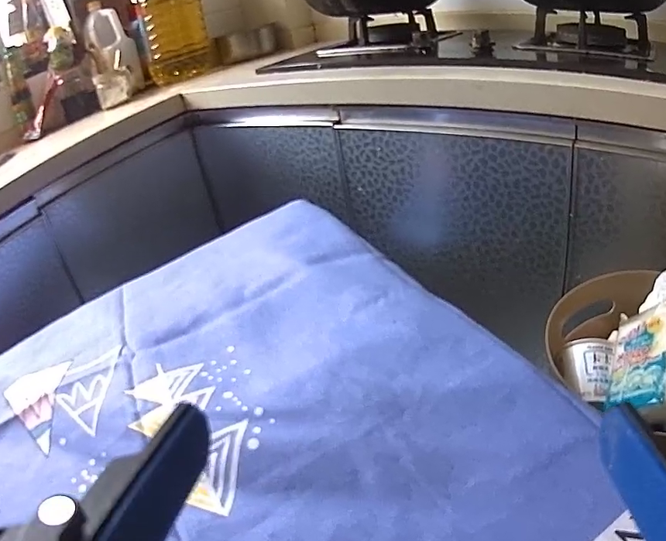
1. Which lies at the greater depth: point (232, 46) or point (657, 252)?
point (232, 46)
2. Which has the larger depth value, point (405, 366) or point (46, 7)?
point (46, 7)
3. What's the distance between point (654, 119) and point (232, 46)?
1.035 metres
